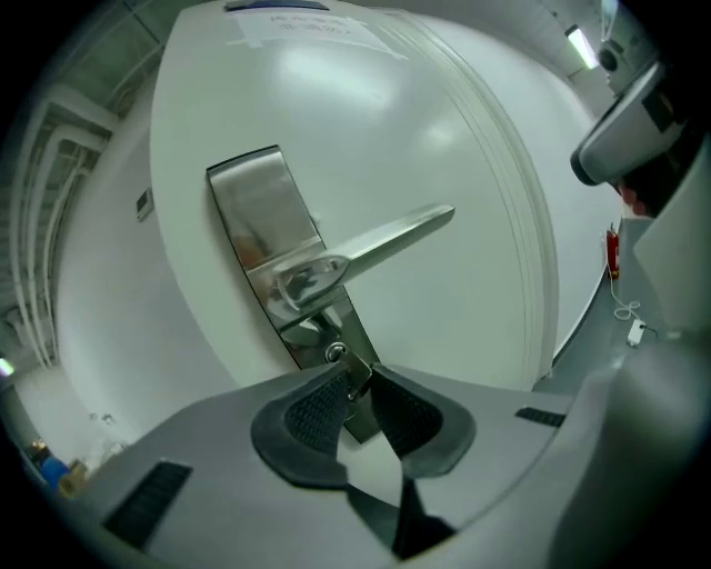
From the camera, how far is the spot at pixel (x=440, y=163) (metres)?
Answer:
Around 0.211 m.
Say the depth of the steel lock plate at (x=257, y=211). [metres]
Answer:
Around 0.116 m.
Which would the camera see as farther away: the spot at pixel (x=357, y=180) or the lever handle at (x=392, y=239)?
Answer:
The spot at pixel (x=357, y=180).
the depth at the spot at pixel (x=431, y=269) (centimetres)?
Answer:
Around 19.7 cm.
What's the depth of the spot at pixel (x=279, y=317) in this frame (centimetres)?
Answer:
Around 12.2 cm.
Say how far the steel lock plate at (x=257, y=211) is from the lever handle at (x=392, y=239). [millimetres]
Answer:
Around 106 mm.
